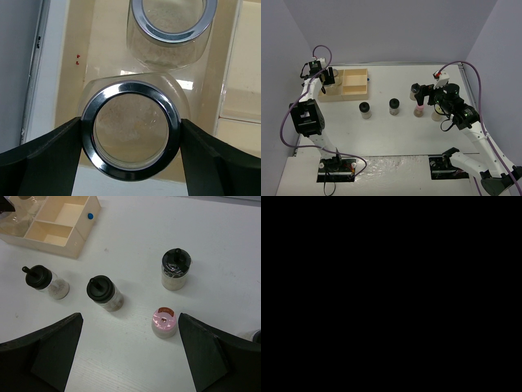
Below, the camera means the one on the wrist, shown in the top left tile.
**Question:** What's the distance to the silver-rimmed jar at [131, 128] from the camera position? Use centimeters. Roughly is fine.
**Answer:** Around 14 cm

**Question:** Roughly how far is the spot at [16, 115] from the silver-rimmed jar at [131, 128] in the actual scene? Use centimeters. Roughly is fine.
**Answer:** Around 24 cm

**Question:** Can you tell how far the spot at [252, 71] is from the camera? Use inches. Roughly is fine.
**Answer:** Around 10 in

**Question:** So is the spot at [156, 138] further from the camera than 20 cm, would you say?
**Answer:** Nope

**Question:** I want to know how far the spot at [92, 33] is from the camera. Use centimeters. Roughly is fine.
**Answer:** Around 27 cm

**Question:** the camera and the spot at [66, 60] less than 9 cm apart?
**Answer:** Nope

